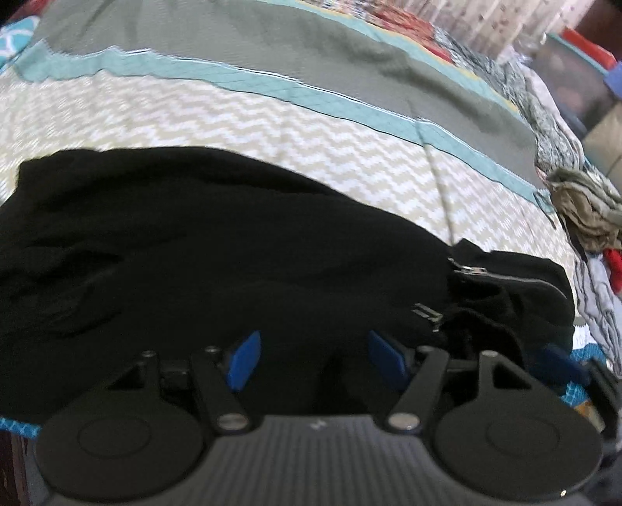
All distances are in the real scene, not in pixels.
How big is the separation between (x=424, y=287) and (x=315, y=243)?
0.308 feet

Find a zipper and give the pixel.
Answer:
[472, 271]

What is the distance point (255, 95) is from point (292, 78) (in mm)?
102

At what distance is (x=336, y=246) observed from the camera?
21.2cm

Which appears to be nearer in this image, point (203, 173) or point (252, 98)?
point (203, 173)

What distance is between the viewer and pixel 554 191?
51.7 centimetres

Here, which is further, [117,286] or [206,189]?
[206,189]

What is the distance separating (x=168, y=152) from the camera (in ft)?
0.628

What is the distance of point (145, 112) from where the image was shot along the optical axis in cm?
24.8

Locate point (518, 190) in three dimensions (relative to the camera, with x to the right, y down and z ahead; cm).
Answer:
(41.0, -15.5, 47.0)

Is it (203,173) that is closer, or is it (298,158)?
(203,173)

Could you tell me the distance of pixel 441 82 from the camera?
502mm

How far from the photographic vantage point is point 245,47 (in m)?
0.399

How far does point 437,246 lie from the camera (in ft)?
0.792

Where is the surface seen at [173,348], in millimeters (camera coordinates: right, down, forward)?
(-85, 48, 149)

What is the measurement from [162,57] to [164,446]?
1.702ft

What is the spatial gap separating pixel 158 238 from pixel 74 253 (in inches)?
2.58

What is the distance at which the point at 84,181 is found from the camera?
155 millimetres
